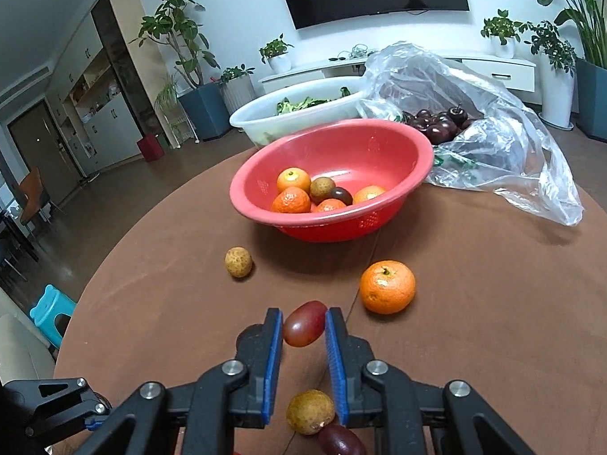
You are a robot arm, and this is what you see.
Input: In image coordinates where x increases rightward, what sign, positive or negative, does the horizontal displacement from the orange at 387,286 to the yellowish round fruit at 238,260 have?
A) positive
B) negative
Output: B) negative
Input: If a tool sweeps the yellowish round fruit at 238,260 rightward in the camera image, does the yellowish round fruit at 238,260 get closer to the orange at 387,286?
A) yes
B) no
Output: A) yes
